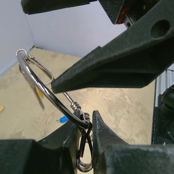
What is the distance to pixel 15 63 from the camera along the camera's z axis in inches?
31.31

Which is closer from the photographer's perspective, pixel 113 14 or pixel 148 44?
pixel 148 44

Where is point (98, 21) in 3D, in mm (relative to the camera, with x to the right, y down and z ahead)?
(56, -306, 695)

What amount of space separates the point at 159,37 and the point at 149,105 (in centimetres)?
57.0

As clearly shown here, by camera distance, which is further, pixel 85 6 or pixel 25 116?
pixel 85 6

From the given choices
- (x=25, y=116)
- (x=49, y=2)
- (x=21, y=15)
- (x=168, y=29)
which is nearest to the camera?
(x=168, y=29)

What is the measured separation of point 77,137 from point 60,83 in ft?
0.128

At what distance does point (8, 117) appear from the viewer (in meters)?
0.560

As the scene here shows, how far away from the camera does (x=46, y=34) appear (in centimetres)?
86.8

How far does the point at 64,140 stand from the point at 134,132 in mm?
482

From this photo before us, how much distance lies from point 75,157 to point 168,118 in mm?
526

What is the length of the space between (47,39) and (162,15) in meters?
0.896

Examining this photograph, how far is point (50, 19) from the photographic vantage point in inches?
31.20

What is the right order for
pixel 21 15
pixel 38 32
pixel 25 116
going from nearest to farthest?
pixel 25 116 → pixel 21 15 → pixel 38 32

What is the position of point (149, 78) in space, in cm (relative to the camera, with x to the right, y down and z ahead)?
(5.1, -0.7, 11.9)

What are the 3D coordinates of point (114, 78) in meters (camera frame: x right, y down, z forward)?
(0.022, -0.007, 0.121)

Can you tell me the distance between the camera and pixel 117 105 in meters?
0.594

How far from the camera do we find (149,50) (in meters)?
0.107

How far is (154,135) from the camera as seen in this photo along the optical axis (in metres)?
0.492

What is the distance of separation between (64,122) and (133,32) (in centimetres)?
50.4

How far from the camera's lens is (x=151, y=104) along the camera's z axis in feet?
1.955

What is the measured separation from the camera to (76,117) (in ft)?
0.342

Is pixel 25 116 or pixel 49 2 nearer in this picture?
pixel 49 2
